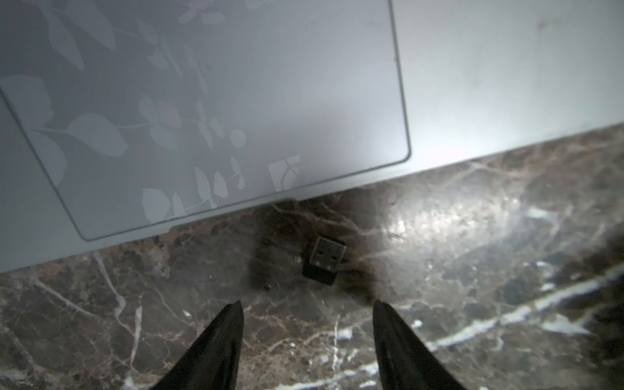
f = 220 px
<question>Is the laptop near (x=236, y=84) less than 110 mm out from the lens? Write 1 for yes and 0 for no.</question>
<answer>1</answer>
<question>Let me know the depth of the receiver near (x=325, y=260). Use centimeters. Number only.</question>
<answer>9.3</answer>
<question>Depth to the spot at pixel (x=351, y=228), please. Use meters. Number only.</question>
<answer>0.091</answer>
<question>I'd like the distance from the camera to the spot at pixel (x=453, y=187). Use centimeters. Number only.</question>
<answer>8.3</answer>
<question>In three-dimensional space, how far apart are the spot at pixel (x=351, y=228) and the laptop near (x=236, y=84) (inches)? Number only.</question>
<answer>2.6</answer>
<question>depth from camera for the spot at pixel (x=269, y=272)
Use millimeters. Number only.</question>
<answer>101</answer>
